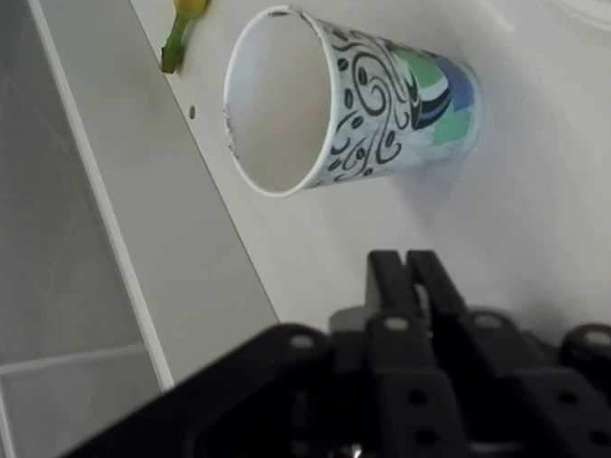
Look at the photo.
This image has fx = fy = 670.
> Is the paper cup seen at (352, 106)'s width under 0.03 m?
No.
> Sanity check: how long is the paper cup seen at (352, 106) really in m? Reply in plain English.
The estimate for the length of the paper cup seen at (352, 106) is 0.122 m.
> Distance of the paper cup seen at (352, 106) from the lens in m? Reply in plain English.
Looking through the camera, the paper cup seen at (352, 106) is about 0.282 m away.
